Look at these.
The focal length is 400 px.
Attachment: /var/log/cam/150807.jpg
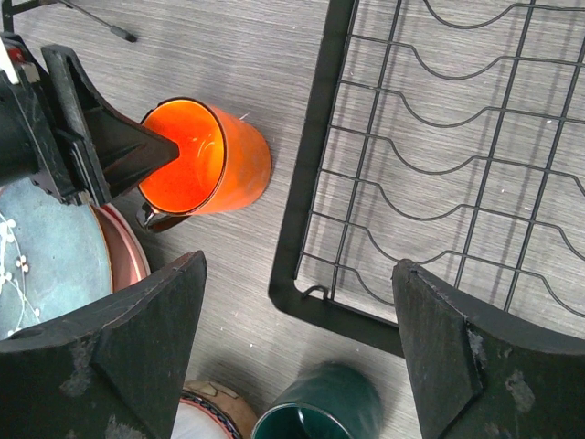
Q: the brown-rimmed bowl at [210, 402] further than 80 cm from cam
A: No
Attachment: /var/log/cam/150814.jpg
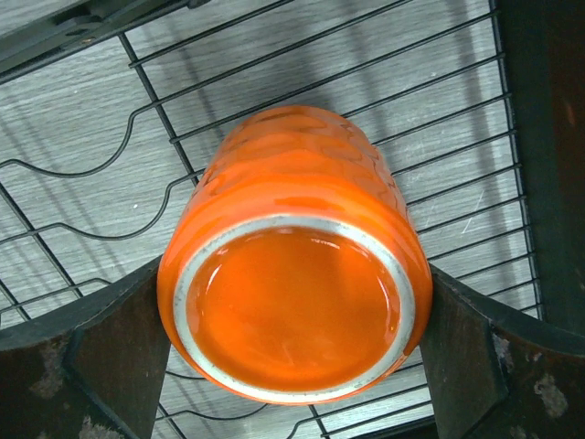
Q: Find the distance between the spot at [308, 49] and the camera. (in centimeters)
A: Approx. 19.0 cm
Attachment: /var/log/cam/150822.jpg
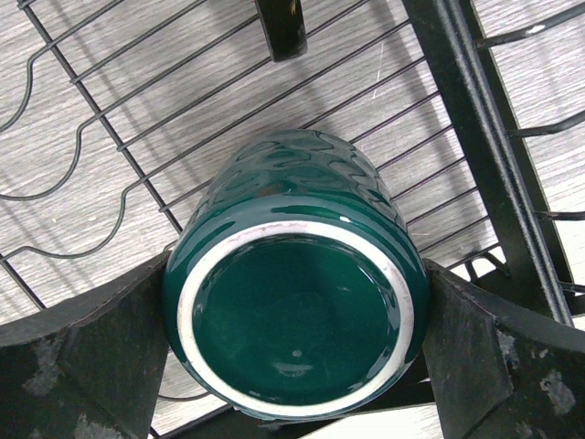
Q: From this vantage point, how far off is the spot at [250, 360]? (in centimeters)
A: Approx. 11.7 cm
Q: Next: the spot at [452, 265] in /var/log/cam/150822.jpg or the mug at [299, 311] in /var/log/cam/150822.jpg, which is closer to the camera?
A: The mug at [299, 311] in /var/log/cam/150822.jpg
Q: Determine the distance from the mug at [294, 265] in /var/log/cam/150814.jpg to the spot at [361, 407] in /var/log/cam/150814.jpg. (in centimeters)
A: Approx. 22.6 cm
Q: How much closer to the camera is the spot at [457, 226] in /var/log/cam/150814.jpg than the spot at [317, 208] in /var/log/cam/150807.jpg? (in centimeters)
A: 12.3 cm
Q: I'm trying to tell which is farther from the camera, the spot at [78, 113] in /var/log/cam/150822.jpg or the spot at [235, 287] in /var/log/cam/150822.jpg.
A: The spot at [78, 113] in /var/log/cam/150822.jpg
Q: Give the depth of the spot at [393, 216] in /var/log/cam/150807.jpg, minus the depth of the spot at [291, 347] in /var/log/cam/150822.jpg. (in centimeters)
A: 20.8 cm
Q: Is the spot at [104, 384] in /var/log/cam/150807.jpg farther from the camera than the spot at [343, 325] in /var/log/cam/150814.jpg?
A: No
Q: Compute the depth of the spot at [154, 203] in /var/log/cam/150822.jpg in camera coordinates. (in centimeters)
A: Approx. 22.2 cm
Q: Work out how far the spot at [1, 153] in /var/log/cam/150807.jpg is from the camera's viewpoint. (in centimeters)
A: Approx. 22.7 cm
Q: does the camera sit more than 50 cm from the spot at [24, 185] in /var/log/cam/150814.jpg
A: No
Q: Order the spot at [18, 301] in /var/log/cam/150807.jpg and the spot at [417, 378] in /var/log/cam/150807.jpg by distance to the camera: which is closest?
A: The spot at [417, 378] in /var/log/cam/150807.jpg
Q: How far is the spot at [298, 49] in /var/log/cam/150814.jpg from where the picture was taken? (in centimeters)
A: Approx. 19.0 cm
